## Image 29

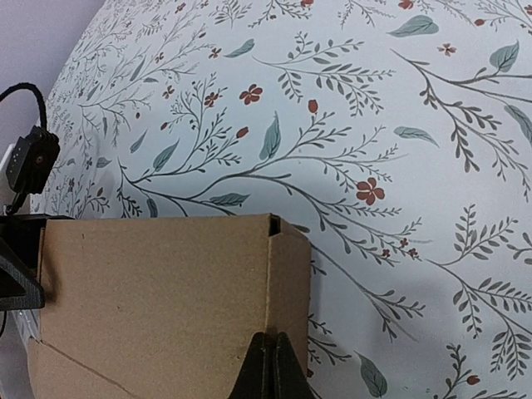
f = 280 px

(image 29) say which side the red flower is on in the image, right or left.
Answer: right
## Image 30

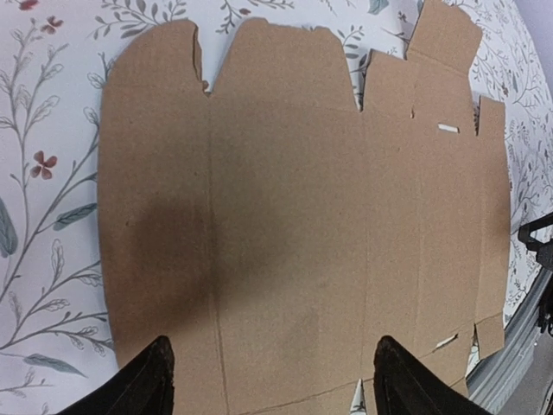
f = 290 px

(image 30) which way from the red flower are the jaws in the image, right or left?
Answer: right
